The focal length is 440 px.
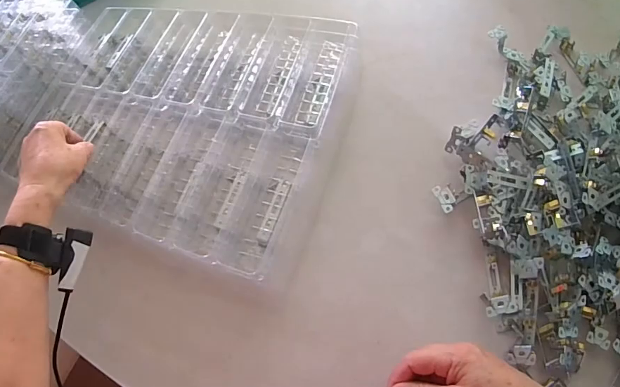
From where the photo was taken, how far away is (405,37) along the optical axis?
60.2 centimetres

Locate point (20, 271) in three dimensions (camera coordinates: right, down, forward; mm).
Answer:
(-262, 80, 333)

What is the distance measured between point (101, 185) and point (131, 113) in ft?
0.355

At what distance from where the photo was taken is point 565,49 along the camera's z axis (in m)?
0.547

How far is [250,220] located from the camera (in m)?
0.464

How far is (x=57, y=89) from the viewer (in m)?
0.592

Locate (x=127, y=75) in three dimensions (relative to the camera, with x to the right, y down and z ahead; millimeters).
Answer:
(-269, -175, 588)

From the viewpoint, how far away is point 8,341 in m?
0.296

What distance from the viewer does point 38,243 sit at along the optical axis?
1.177ft

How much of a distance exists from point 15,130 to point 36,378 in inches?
16.96

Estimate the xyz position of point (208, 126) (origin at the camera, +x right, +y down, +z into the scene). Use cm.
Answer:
(-12.7, -8.4, 52.9)

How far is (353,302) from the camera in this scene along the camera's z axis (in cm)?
45.6

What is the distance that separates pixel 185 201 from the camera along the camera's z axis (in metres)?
0.476

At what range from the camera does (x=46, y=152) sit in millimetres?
392

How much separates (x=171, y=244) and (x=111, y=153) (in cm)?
18.1
